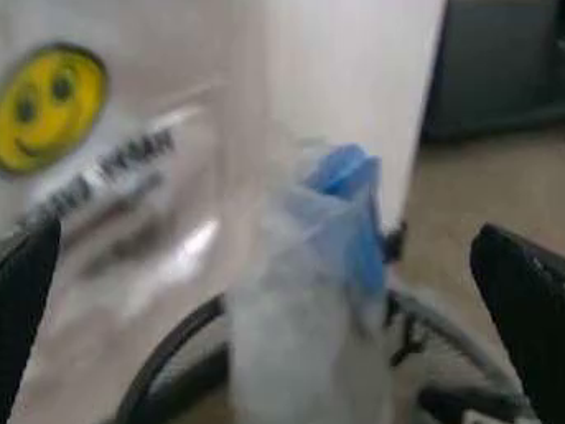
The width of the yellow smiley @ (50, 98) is 7.2 centimetres.
